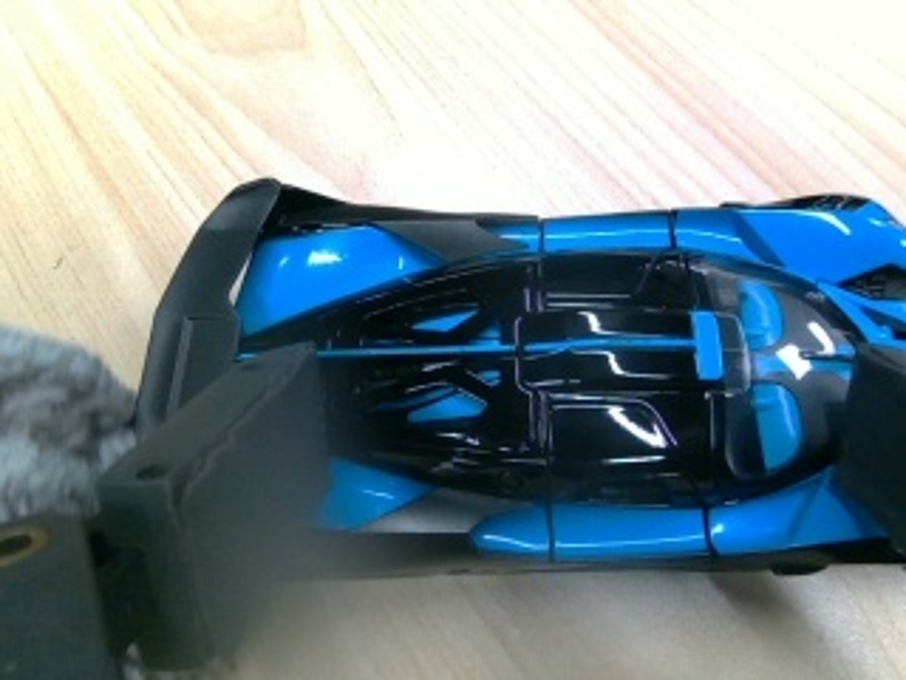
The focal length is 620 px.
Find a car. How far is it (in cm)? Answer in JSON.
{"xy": [587, 366], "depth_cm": 9.4}
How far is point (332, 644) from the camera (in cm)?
11.3
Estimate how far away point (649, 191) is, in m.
0.148
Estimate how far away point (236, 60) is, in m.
0.168
